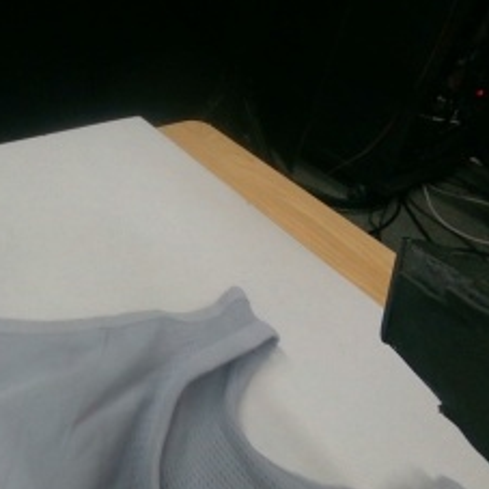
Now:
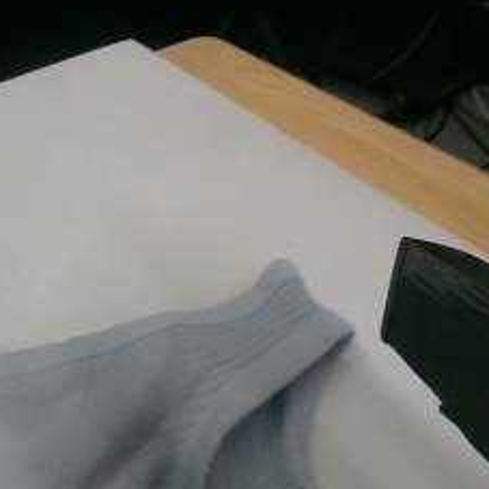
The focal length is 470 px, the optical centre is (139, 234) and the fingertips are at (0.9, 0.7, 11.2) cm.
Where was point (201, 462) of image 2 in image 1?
[172, 397]
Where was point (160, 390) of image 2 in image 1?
[150, 353]
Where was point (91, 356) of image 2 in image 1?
[107, 328]
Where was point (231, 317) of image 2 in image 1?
[199, 319]
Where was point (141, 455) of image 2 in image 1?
[134, 391]
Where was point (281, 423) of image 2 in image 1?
[226, 386]
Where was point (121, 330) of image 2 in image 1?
[127, 316]
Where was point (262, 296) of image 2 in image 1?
[221, 308]
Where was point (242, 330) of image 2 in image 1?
[205, 326]
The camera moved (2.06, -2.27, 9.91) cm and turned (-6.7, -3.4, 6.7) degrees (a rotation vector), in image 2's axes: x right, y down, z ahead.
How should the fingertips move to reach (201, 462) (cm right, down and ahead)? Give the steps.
Match in image 1: (172, 397)
Lens distortion: small
With the camera's turn undone = (172, 397) rotated by (6.7, 3.4, -6.7) degrees = (214, 332)
Disparity in y = 332 - 462 = -130 px
Pixels from centre = 332 - 234 = 98 px
Depth = (focal length * move down - pixels from centre * move ahead) / disparity = (470 * (-2.27) - 98 * 9.91) / (-130) = (-1066.9 - 971.18) / (-130) = -2038.08 / (-130) = 15.7 cm
Right of the camera = (x - centre x) * depth / focal length = (201 - 139) * 15.7 / 470 = 2.1 cm
Down from the camera = (y - centre y) * depth / focal length = (462 - 234) * 15.7 / 470 = 7.6 cm
From the fingertips = (right, down, depth) - fingertips = (2.1, 7.6, 15.7) - (0.9, 0.7, 11.2) = (1.2, 6.9, 4.5) cm
Between the fingers? no
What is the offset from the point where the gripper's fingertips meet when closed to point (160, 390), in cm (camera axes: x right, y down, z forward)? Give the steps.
Match in image 1: (150, 353)
Lens distortion: small
With the camera's turn undone = (150, 353) rotated by (6.7, 3.4, -6.7) degrees = (188, 293)
Disparity in y = 293 - 390 = -97 px
Pixels from centre = 293 - 234 = 59 px
Depth = (focal length * move down - pixels from centre * move ahead) / disparity = (470 * (-2.27) - 59 * 9.91) / (-97) = (-1066.9 - 584.69) / (-97) = -1651.59 / (-97) = 17.0 cm
Right of the camera = (x - centre x) * depth / focal length = (160 - 139) * 17.0 / 470 = 0.8 cm
Down from the camera = (y - centre y) * depth / focal length = (390 - 234) * 17.0 / 470 = 5.6 cm
From the fingertips = (right, down, depth) - fingertips = (0.8, 5.6, 17.0) - (0.9, 0.7, 11.2) = (-0.1, 4.9, 5.8) cm
Between the fingers? no
